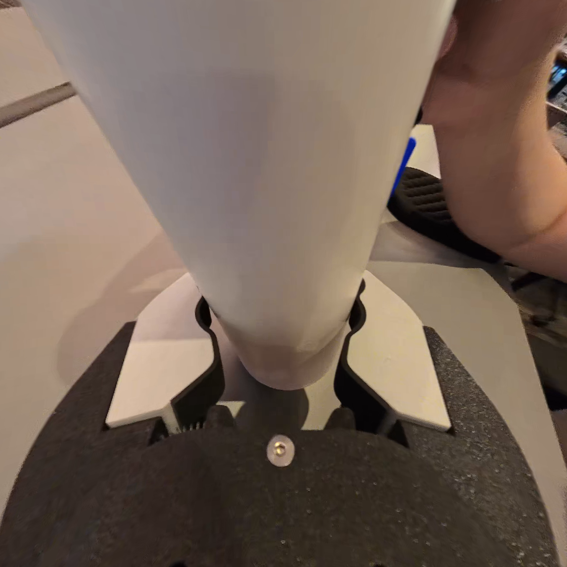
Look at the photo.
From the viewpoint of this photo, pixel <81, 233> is 19.1 cm away.
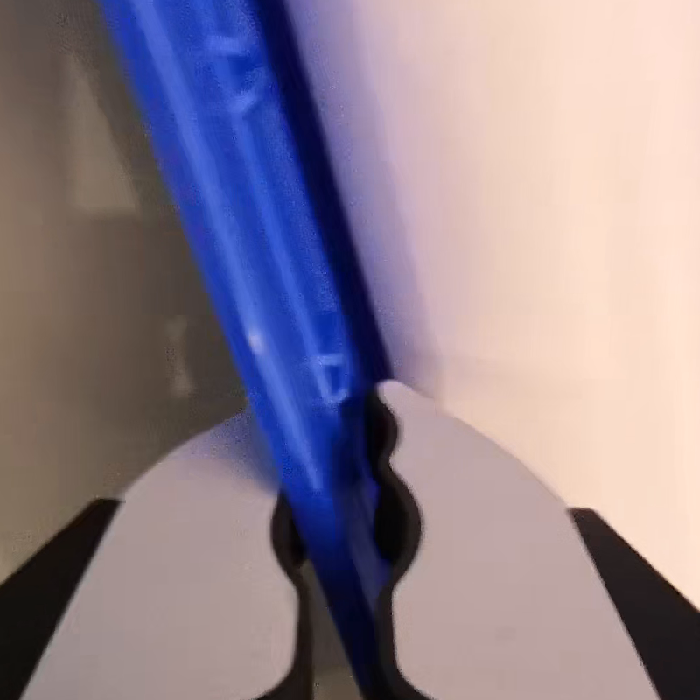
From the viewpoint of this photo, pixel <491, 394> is 12.9 cm away.
